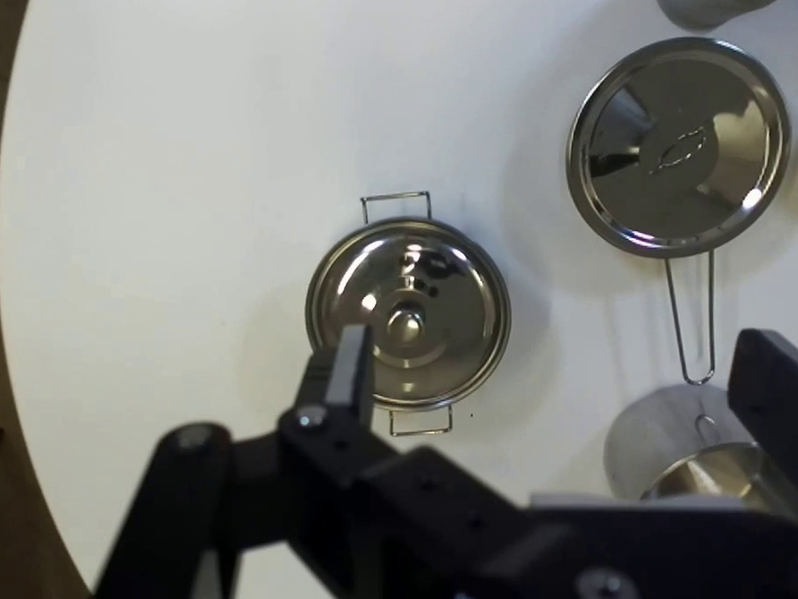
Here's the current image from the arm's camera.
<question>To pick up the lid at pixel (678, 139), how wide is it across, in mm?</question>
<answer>around 95mm</answer>
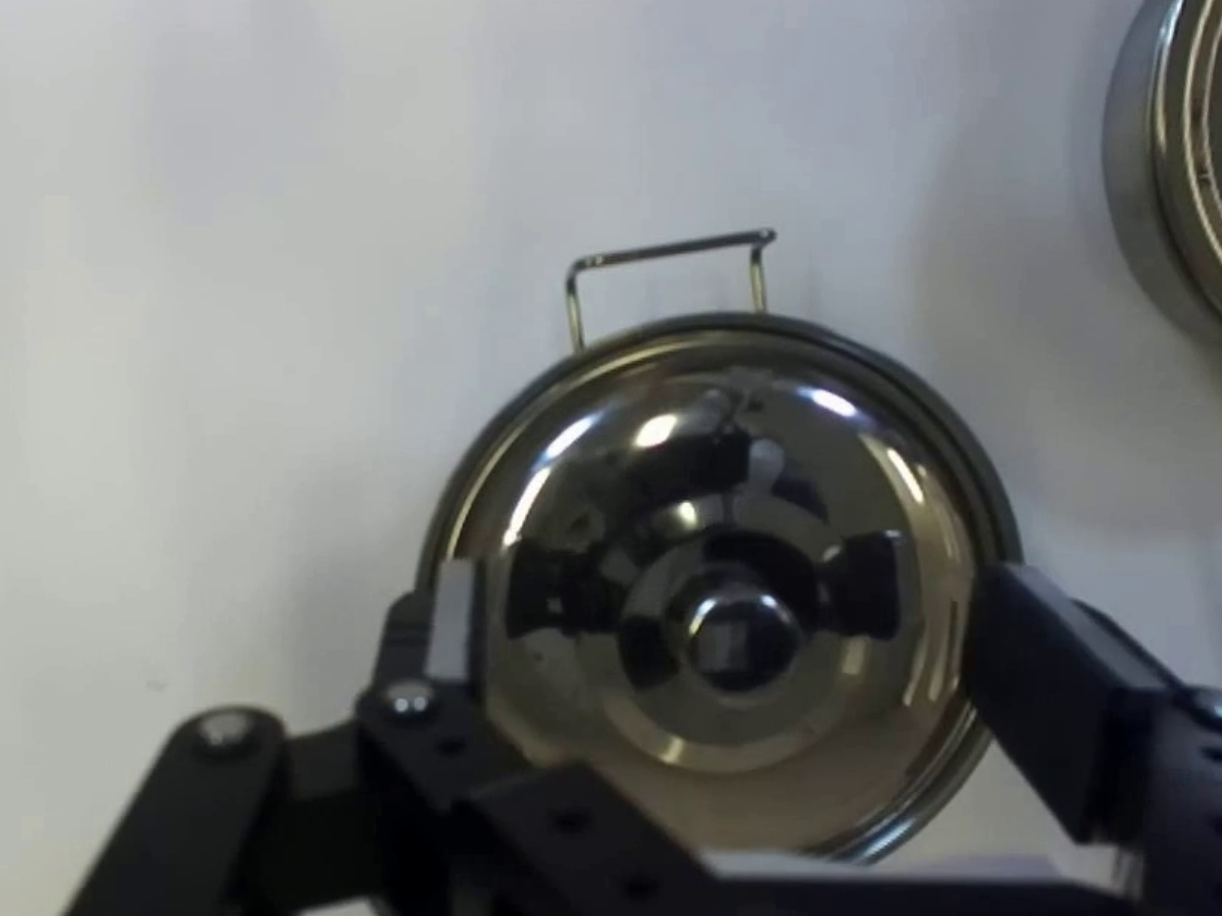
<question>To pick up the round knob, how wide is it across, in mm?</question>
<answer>around 17mm</answer>
